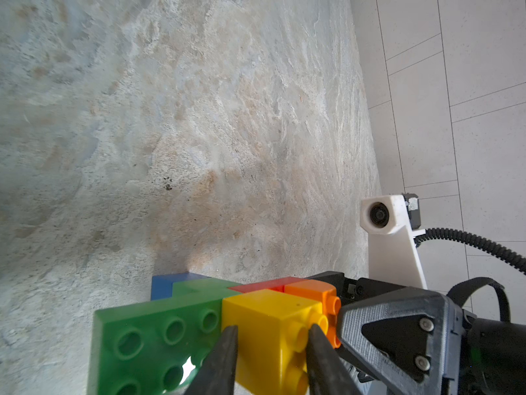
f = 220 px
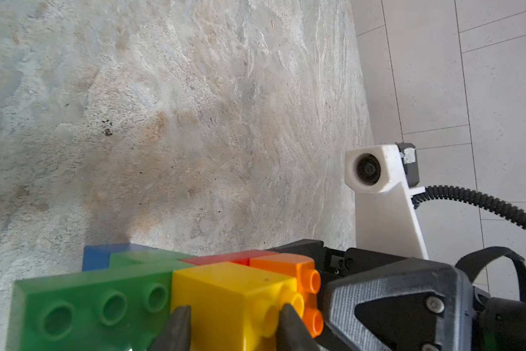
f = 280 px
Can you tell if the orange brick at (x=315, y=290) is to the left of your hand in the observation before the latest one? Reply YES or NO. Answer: NO
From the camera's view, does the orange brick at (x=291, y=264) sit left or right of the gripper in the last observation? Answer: right
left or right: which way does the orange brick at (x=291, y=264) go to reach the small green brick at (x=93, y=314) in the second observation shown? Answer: left
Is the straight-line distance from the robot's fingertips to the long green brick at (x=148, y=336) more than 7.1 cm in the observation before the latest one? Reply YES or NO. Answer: NO
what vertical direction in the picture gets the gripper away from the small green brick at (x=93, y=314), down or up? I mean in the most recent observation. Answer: down
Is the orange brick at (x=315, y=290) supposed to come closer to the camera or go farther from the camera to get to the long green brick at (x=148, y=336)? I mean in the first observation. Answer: closer
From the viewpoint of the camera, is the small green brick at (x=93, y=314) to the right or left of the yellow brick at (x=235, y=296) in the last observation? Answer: left
